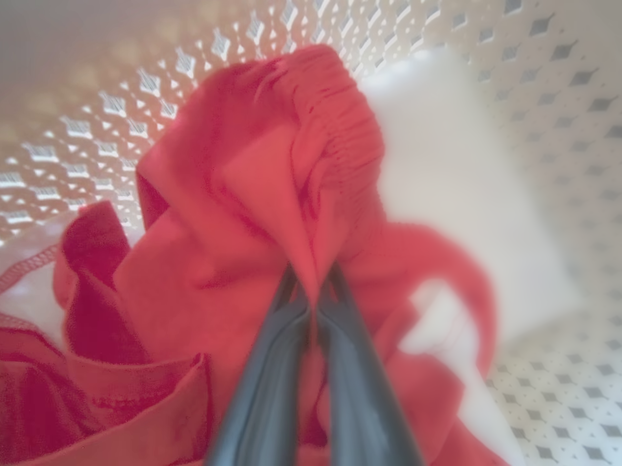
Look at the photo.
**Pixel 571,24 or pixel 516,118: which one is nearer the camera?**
pixel 571,24

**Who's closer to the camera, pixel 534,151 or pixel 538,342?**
pixel 534,151

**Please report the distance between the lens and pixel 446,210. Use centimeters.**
16.6 cm

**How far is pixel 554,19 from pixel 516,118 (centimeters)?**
4.4 cm

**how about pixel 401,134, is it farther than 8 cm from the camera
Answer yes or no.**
yes

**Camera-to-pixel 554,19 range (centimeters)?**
10.4 cm

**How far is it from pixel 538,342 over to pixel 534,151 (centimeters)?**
11.1 cm

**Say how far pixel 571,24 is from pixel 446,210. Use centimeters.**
9.1 cm

